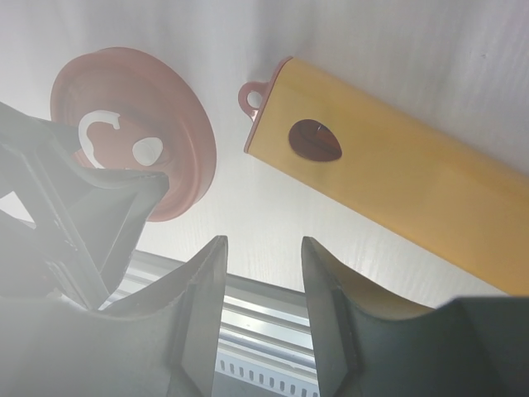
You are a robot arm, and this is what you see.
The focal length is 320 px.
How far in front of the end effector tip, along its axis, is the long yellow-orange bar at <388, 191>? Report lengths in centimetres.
That'd be 2.0 centimetres.
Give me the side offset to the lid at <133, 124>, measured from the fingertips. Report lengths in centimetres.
Maybe 7.9 centimetres to the left.
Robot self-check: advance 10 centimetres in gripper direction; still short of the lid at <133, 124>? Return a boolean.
false
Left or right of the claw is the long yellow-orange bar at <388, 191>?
That's right.
